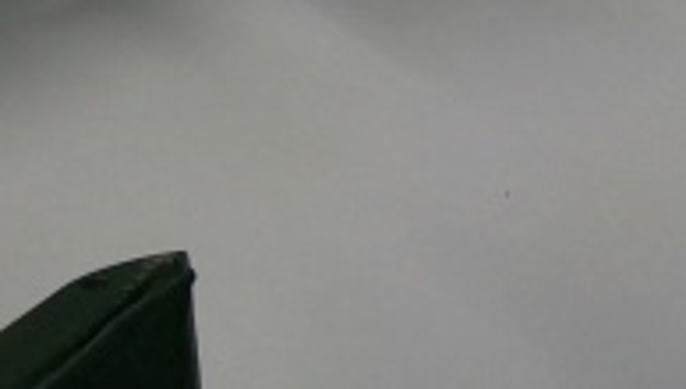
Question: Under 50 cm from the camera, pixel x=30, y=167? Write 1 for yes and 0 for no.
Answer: 1

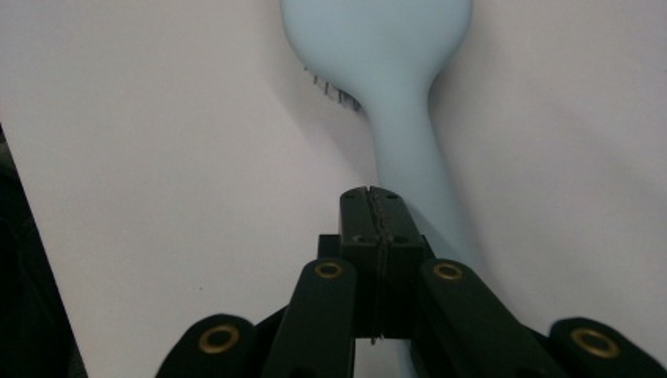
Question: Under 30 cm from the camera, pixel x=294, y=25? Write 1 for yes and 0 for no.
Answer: 1

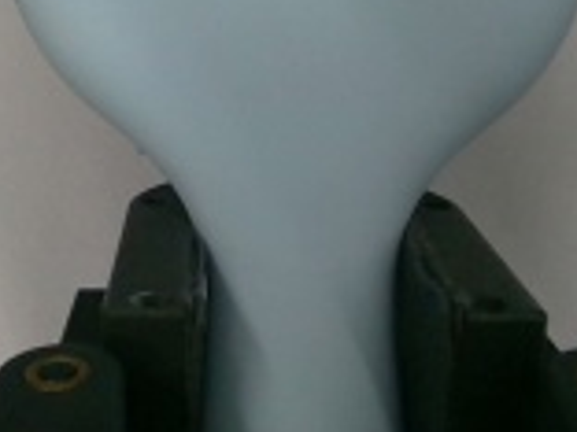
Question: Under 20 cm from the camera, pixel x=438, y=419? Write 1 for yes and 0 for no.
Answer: 1

